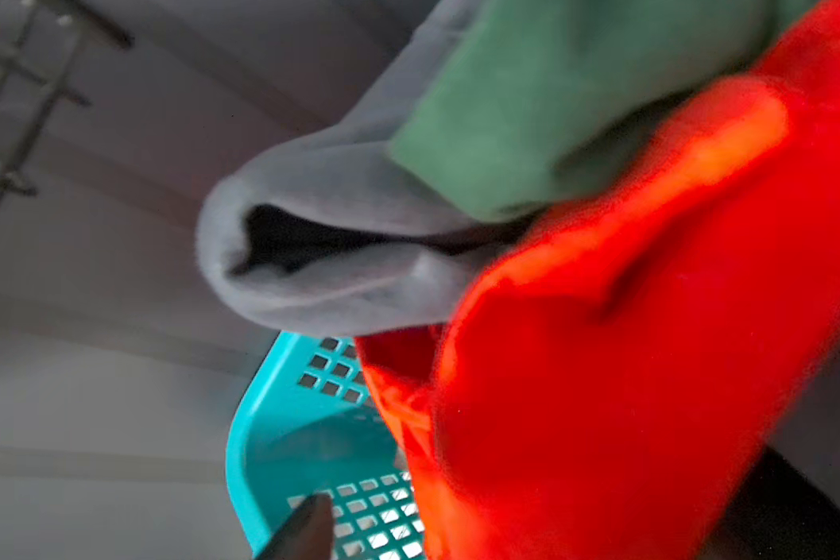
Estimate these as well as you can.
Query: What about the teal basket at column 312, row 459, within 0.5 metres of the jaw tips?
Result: Yes.
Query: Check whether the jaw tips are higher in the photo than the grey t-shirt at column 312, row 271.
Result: No.
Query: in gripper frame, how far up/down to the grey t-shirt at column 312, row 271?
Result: It's 2.4 centimetres up in the gripper's frame.
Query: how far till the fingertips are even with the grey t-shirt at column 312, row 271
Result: Around 4.1 centimetres forward.
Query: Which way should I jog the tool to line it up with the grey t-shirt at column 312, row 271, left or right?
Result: The grey t-shirt at column 312, row 271? left.
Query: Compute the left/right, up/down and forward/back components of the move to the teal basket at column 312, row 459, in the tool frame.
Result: Shift 9.3 centimetres left, 14.0 centimetres down and 13.5 centimetres forward.
